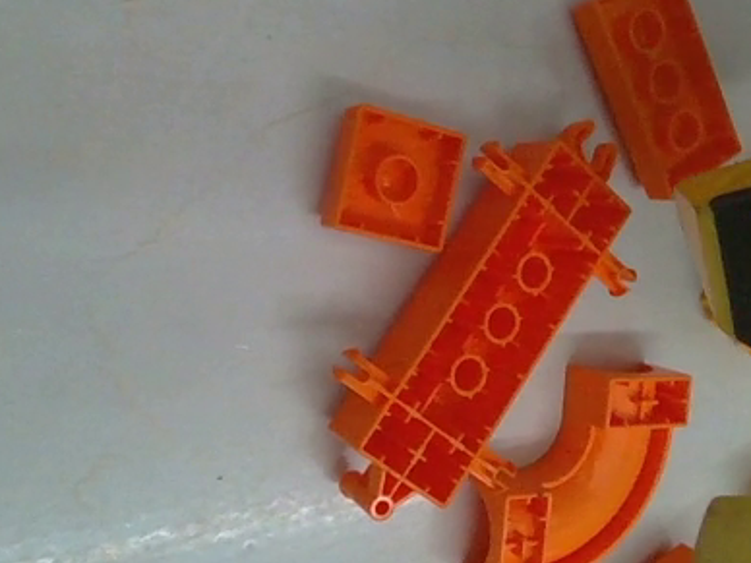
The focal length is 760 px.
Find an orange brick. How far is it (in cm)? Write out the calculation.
Location: (645, 49)
Endpoints: (606, 102), (708, 61)
Size in pixels = sqrt((708 - 606)^2 + (102 - 61)^2) = 110 px
True size ≈ 3.3 cm
Distance from the camera = focal length * true size / size in pixels = 760 * 3.3 / 110 = 22.8 cm
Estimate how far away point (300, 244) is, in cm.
19.9
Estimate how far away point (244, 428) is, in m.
0.198
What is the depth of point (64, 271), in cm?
17.9
